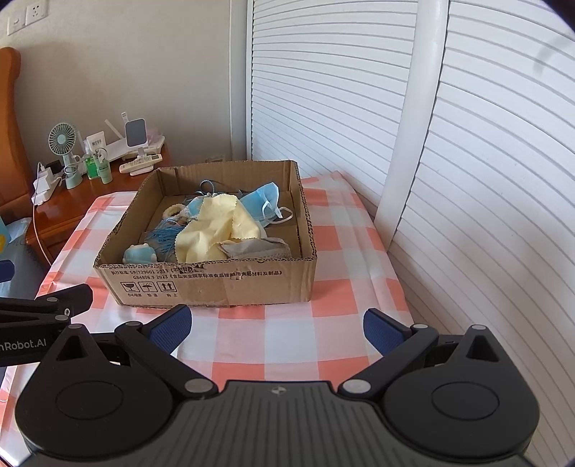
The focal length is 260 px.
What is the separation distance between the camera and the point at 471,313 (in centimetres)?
31.0

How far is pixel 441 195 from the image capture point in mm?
320

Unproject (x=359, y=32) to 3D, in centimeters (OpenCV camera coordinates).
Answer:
(15.0, -40.0, 36.5)

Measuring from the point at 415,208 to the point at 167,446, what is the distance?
1.369ft

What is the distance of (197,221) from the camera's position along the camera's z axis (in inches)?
15.11

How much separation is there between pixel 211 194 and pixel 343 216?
0.230m

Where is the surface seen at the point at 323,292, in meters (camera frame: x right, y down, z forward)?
(0.057, 0.059, 0.335)

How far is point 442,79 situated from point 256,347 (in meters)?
0.404

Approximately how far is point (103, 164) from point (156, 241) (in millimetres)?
490

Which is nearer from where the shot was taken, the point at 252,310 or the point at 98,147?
the point at 252,310

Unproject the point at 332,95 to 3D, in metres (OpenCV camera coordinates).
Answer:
(0.118, -0.329, 0.510)

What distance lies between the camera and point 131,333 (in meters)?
0.075

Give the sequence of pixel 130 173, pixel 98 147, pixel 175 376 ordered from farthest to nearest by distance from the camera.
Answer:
1. pixel 130 173
2. pixel 98 147
3. pixel 175 376

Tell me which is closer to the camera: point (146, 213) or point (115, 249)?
point (115, 249)

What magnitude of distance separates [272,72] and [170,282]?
727 mm

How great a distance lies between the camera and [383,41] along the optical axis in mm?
331

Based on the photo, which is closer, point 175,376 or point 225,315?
point 175,376

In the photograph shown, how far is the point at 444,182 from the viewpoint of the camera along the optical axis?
1.013 ft

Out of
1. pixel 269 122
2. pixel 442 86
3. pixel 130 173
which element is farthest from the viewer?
pixel 269 122

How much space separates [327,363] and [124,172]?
28.81 inches

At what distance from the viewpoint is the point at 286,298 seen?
31.0cm

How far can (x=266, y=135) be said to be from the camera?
2.900 feet

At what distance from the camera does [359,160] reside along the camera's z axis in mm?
508
